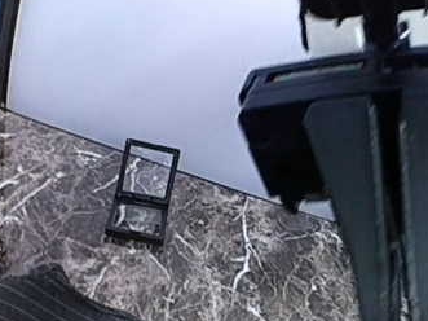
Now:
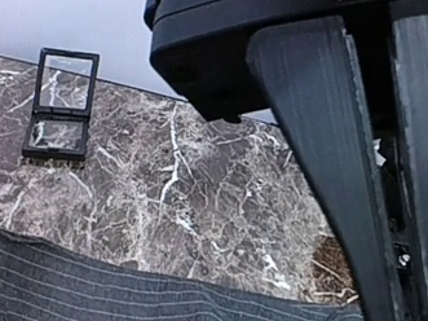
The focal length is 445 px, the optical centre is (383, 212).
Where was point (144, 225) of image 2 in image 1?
[217, 310]
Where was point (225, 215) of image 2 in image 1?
[292, 306]
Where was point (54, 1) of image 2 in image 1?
[135, 93]
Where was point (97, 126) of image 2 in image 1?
[175, 214]
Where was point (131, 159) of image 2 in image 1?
[206, 248]
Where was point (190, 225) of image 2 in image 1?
[260, 313]
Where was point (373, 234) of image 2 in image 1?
moved
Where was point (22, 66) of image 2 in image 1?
[104, 150]
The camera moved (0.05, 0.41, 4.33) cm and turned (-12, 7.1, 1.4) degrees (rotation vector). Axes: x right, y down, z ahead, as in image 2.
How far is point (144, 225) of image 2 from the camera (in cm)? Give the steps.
In image 1: (217, 310)
Lens distortion: too large to triangulate
Depth ≈ 36.7 cm
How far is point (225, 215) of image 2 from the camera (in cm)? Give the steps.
In image 1: (292, 306)
Lens distortion: too large to triangulate
Depth ≈ 43.1 cm
